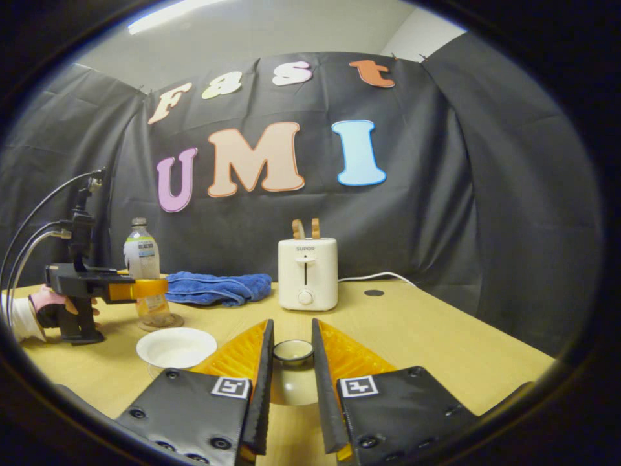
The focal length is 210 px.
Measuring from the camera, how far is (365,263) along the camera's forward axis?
0.67 m

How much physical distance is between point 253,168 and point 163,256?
23.73 inches

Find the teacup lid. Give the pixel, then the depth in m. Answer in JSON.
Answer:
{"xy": [293, 351], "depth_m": 0.107}

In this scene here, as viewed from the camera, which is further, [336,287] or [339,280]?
[339,280]

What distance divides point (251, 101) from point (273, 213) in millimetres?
616

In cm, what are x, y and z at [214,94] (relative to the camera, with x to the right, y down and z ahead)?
(-46.6, -80.4, 74.6)

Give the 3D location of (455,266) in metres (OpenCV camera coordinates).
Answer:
(0.490, 0.124, 0.565)

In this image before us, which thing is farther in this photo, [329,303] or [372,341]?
[329,303]

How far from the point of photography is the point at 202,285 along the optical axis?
0.44 metres

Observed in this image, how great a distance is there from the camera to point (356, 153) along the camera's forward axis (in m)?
0.68

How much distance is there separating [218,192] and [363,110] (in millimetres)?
689

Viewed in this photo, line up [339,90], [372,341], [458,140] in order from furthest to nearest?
[339,90]
[458,140]
[372,341]

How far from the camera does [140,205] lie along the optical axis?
0.75 m

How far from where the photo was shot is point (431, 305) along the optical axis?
0.39 metres

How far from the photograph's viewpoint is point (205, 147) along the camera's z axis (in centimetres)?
74.0

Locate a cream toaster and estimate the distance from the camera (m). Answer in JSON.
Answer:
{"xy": [307, 272], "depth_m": 0.411}

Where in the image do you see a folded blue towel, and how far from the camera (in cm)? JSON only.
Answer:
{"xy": [217, 288], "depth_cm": 42.5}

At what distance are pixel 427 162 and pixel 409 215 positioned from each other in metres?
0.22

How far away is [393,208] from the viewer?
0.63 metres

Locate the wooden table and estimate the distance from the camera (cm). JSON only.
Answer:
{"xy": [429, 336], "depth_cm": 25.2}

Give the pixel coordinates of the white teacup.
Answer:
(176, 347)

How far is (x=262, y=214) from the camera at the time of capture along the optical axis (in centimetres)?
73.6
